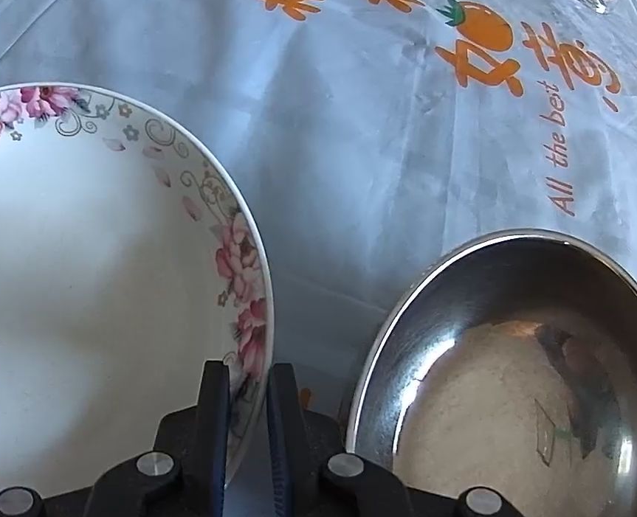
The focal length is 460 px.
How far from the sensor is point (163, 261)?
155 mm

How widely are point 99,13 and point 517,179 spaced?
265 millimetres

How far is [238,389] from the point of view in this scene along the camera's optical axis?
124 mm

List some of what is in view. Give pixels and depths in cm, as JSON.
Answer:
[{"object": "steel bowl", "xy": [524, 400], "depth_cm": 14.7}]

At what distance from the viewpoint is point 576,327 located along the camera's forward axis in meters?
0.141

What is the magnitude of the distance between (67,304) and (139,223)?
0.135ft

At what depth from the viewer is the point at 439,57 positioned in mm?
249

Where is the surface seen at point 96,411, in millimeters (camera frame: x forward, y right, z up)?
(137, -75, -54)

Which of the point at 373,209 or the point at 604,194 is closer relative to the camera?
the point at 373,209

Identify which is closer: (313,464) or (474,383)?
(313,464)

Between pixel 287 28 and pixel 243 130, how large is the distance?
0.275 feet

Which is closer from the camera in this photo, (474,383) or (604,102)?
(474,383)

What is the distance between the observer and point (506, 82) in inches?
9.89

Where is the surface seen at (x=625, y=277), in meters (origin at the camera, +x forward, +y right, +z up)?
(0.131, 0.108, -0.006)

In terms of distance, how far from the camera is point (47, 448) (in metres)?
0.127

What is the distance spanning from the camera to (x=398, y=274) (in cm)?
18.6

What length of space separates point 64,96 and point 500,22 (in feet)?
0.955

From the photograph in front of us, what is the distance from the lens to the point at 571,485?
0.130m
